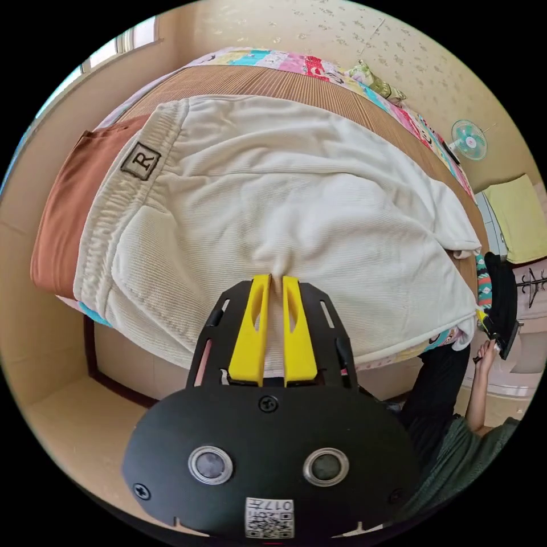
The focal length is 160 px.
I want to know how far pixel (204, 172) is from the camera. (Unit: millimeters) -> 192mm.
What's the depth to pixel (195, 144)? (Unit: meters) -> 0.175m.
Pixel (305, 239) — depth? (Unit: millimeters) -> 173mm.
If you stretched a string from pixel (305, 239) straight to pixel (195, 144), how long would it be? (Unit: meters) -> 0.227m.
